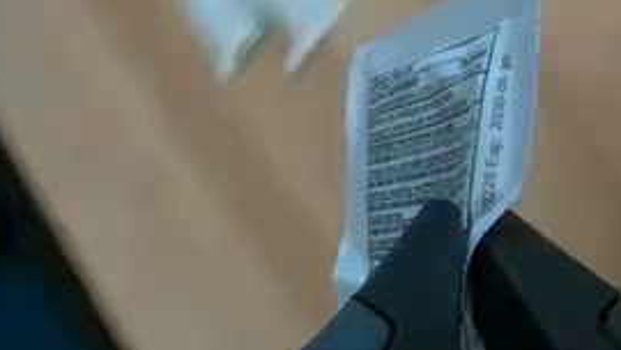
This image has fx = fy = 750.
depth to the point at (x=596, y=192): 0.20 meters
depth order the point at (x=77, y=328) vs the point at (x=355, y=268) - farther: the point at (x=77, y=328)
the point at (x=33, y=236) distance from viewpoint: 0.32 meters
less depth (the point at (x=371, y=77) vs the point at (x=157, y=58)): the point at (x=371, y=77)
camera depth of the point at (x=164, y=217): 0.28 meters
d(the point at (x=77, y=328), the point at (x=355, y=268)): 0.21 meters
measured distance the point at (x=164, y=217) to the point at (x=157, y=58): 0.06 meters
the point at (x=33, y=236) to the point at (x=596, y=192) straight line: 0.22 meters
